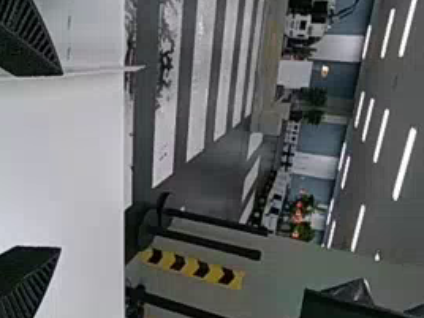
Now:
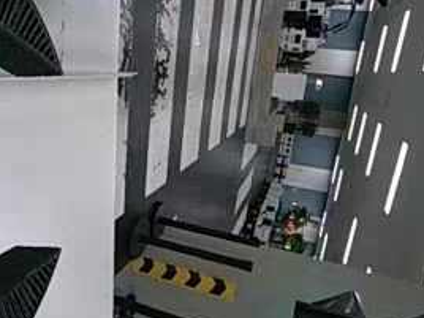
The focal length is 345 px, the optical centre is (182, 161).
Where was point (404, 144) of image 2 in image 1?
[412, 130]
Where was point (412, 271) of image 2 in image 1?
[420, 257]
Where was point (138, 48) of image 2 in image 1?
[142, 39]
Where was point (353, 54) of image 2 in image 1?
[360, 39]
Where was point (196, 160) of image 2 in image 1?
[202, 150]
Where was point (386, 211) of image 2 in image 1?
[394, 197]
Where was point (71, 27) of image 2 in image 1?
[77, 22]
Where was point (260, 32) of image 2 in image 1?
[264, 18]
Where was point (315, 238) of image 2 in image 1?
[323, 225]
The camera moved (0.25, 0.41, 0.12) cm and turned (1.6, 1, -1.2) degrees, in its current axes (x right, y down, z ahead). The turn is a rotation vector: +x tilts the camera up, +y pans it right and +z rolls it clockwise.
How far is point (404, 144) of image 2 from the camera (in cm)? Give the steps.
Match in image 1: (412, 130)
Lens distortion: small
With the camera's turn undone = (412, 130) rotated by (-1.6, -1, 1.2) degrees = (403, 145)
Parallax in x = 403 - 404 = -1 px, too small to triangulate
Estimated depth ≈ 560.1 cm
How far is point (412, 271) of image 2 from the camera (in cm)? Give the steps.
Match in image 1: (420, 257)
Lens distortion: small
With the camera's turn undone = (420, 257) rotated by (-1.6, -1, 1.2) degrees = (411, 271)
Parallax in x = 411 - 412 = -1 px, too small to triangulate
Estimated depth ≈ 428.4 cm
